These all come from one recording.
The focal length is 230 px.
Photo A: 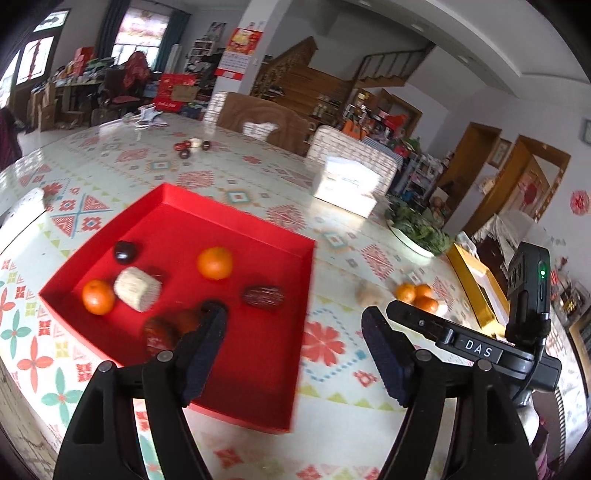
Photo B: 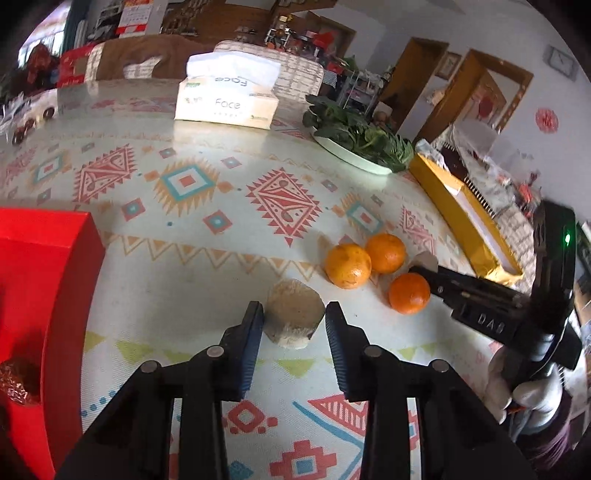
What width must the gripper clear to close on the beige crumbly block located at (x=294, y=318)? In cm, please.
3.0 cm.
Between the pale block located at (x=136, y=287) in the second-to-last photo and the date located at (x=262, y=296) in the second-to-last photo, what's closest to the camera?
The pale block.
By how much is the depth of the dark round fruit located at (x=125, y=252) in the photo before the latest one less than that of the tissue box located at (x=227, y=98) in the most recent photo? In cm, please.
5.3 cm.
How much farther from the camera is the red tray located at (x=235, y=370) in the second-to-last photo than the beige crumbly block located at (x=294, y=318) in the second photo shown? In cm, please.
6.0 cm.
